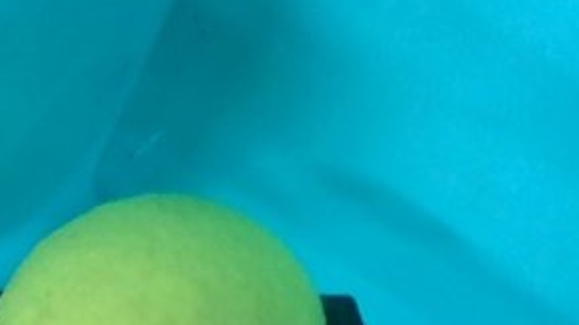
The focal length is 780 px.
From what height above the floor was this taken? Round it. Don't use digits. seventeen centimetres
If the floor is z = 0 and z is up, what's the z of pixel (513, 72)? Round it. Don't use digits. zero centimetres
